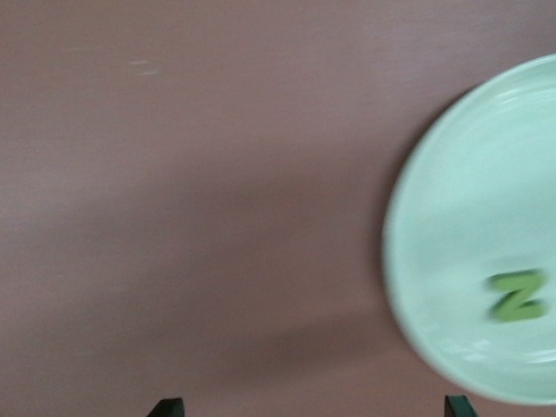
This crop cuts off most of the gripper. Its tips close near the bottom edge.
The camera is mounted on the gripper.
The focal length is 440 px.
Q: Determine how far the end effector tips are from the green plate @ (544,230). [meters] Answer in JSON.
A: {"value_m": 0.173}
